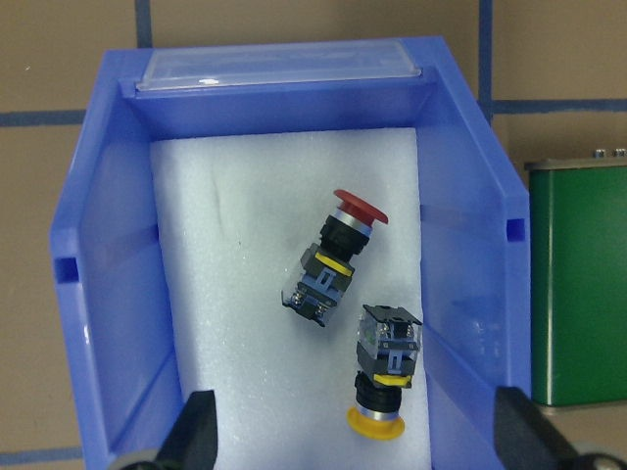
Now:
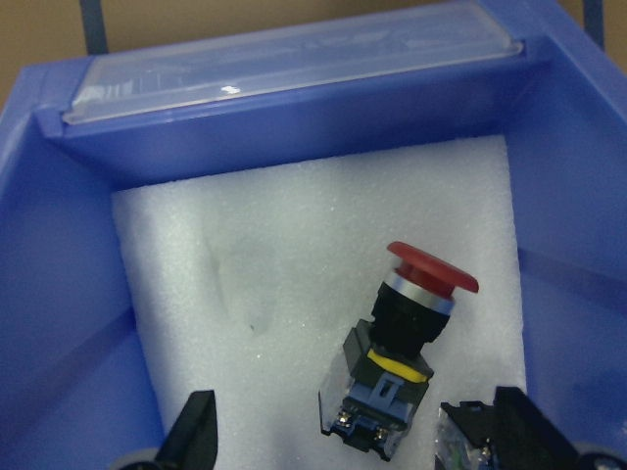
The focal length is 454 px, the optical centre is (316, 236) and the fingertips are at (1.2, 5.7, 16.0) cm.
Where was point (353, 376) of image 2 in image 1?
[304, 268]
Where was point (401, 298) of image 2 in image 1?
[339, 223]
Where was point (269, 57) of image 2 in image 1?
[267, 61]
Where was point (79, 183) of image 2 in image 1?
[135, 132]
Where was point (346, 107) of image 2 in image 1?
[313, 98]
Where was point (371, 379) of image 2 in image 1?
[316, 271]
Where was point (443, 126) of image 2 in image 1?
[375, 118]
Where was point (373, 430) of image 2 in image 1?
[315, 306]
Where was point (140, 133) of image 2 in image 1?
[182, 102]
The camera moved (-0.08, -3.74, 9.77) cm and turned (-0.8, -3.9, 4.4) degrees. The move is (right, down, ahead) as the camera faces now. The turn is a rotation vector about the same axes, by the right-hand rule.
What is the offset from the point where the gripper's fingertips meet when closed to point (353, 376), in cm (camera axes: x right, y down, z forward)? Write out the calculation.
In image 1: (304, 268)
Lens distortion: small
Without the rotation = (304, 268) rotated by (0.8, 3.9, -4.4) degrees = (337, 261)
Disparity in y = 261 - 376 = -115 px
Pixels from centre = 261 - 236 = 25 px
Depth = (focal length * move down - pixels from centre * move ahead) / disparity = (454 * (-3.74) - 25 * 9.77) / (-115) = (-1697.96 - 244.25) / (-115) = -1942.21 / (-115) = 16.9 cm
Right of the camera = (x - centre x) * depth / focal length = (353 - 316) * 16.9 / 454 = 1.4 cm
Down from the camera = (y - centre y) * depth / focal length = (376 - 236) * 16.9 / 454 = 5.2 cm
From the fingertips = (right, down, depth) - fingertips = (1.4, 5.2, 16.9) - (1.2, 5.7, 16.0) = (0.2, -0.5, 0.9) cm
Would closing now pinch that exact spot? maybe
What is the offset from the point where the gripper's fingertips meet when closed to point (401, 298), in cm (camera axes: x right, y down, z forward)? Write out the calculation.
In image 1: (339, 223)
Lens distortion: small
Without the rotation = (339, 223) rotated by (0.8, 3.9, -4.4) degrees = (369, 214)
Disparity in y = 214 - 298 = -84 px
Pixels from centre = 214 - 236 = -22 px
Depth = (focal length * move down - pixels from centre * move ahead) / disparity = (454 * (-3.74) - (-22) * 9.77) / (-84) = (-1697.96 - (-214.94)) / (-84) = -1483.02 / (-84) = 17.7 cm
Right of the camera = (x - centre x) * depth / focal length = (401 - 316) * 17.7 / 454 = 3.3 cm
Down from the camera = (y - centre y) * depth / focal length = (298 - 236) * 17.7 / 454 = 2.4 cm
From the fingertips = (right, down, depth) - fingertips = (3.3, 2.4, 17.7) - (1.2, 5.7, 16.0) = (2.1, -3.3, 1.7) cm
Would closing now pinch that exact spot? no
